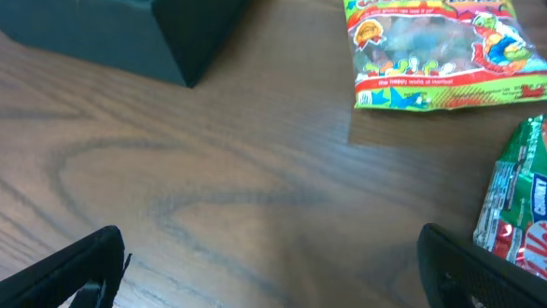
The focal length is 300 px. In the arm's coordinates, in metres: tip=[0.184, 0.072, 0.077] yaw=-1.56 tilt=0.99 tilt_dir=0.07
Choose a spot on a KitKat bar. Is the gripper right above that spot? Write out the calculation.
KitKat bar: pixel (518, 230)
Where the gripper would land: (280, 284)
Offset right in the image ≈ 0.126 m
Offset up in the image ≈ 0.023 m
Image right, in the arm's axes = (cos(yaw), sin(yaw)) = (cos(-1.56), sin(-1.56)) = (0.011, -1.000)
Image up, in the arm's axes = (-sin(yaw), cos(yaw)) = (1.000, 0.011)
Move = offset right × image right + offset up × image up = 0.126 × (0.011, -1.000) + 0.023 × (1.000, 0.011) = (0.024, -0.126) m
Target = tip + move = (0.184, 0.072) + (0.024, -0.126) = (0.208, -0.054) m
Distance to move = √(0.024² + (-0.126)²) = 0.128 m
Lined up (within 0.02 m)? 0.128 ≥ 0.02, so no
